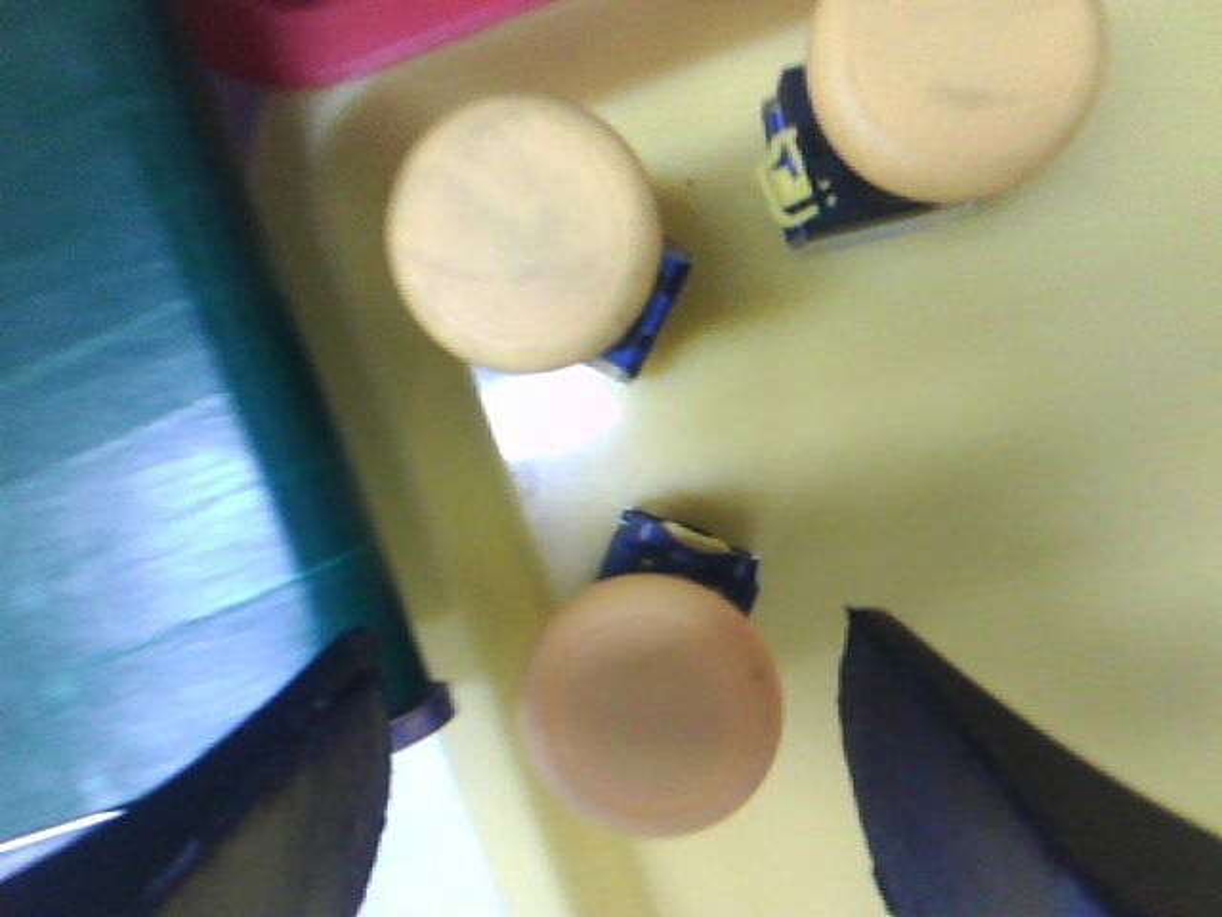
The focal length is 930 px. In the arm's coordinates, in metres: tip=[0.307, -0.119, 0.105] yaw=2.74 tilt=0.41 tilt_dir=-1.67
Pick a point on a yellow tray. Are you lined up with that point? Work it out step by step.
Yellow tray: at (957, 428)
Going straight down, the gripper lands at: (636, 661)
Offset right in the picture ≈ 0.063 m
Offset up in the picture ≈ 0.033 m
Picture right, in the arm's axes = (cos(yaw), sin(yaw)) = (cos(2.74), sin(2.74)) = (-0.920, 0.391)
Picture up, in the arm's axes = (-sin(yaw), cos(yaw)) = (-0.391, -0.920)
Move = offset right × picture right + offset up × picture up = 0.063 × (-0.920, 0.391) + 0.033 × (-0.391, -0.920) = (-0.071, -0.006) m
Target = tip + move = (0.307, -0.119) + (-0.071, -0.006) = (0.236, -0.125) m
Length of the move = √((-0.071)² + (-0.006)²) = 0.071 m
Lined up (within 0.02 m)? 0.071 ≥ 0.02, so no
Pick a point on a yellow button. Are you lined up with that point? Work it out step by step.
Yellow button: at (524, 224)
Going straight down, the gripper lands at: (636, 661)
Offset right in the picture ≈ -0.014 m
Offset up in the picture ≈ 0.064 m
Picture right, in the arm's axes = (cos(yaw), sin(yaw)) = (cos(2.74), sin(2.74)) = (-0.920, 0.391)
Picture up, in the arm's axes = (-sin(yaw), cos(yaw)) = (-0.391, -0.920)
Move = offset right × picture right + offset up × picture up = -0.014 × (-0.920, 0.391) + 0.064 × (-0.391, -0.920) = (-0.012, -0.064) m
Target = tip + move = (0.307, -0.119) + (-0.012, -0.064) = (0.295, -0.183) m
Length of the move = √((-0.012)² + (-0.064)²) = 0.065 m
Lined up (within 0.02 m)? 0.065 ≥ 0.02, so no
